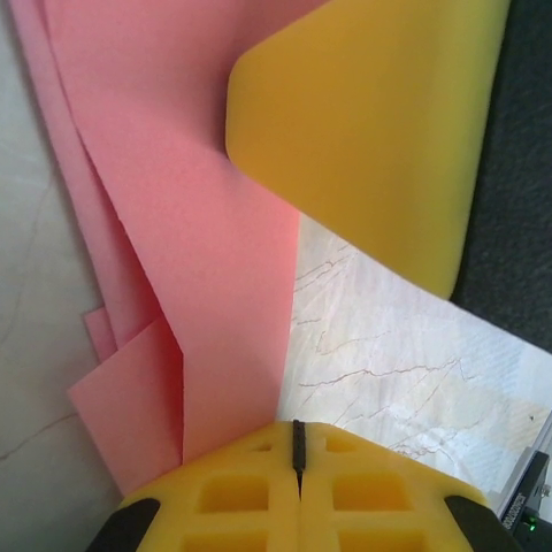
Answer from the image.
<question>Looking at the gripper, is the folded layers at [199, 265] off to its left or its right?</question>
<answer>left</answer>
